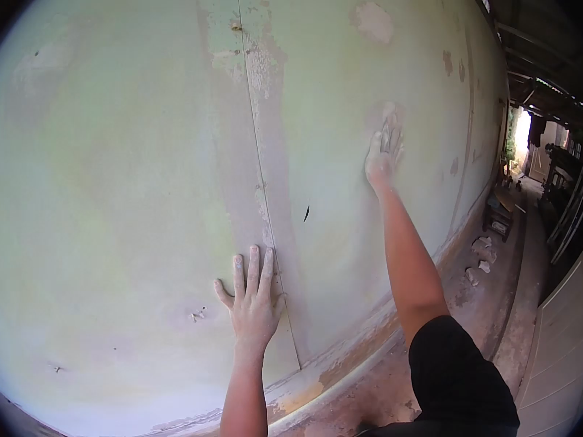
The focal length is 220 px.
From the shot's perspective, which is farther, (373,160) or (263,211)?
(373,160)

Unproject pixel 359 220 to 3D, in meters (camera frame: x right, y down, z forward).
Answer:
(0.160, 0.004, 0.509)

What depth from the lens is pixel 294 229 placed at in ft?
1.34

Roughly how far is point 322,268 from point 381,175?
24.4 centimetres

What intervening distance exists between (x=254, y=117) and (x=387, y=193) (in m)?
0.28

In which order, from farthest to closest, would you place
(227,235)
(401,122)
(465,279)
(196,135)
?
(465,279) → (401,122) → (227,235) → (196,135)

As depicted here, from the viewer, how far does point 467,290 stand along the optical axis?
5.243 ft

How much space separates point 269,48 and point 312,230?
0.33m

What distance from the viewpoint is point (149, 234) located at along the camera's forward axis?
10.29 inches

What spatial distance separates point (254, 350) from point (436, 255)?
1.32 m

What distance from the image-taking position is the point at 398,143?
464 millimetres

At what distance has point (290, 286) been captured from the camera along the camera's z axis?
1.519 feet

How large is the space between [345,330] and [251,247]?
0.59m

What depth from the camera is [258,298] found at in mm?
368

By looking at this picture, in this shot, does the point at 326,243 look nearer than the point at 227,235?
No

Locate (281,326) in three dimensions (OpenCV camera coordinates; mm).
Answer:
(-25, 268, 512)

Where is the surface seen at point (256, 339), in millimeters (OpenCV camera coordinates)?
(-61, 210, 344)

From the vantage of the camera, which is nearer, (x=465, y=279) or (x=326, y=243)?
(x=326, y=243)

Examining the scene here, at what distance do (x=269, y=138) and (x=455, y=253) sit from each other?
2.62m

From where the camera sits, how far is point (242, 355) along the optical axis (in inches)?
13.02

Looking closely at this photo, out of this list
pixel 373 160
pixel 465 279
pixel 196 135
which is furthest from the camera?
pixel 465 279

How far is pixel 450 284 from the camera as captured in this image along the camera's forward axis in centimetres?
170.8

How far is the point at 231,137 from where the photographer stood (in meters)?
0.28
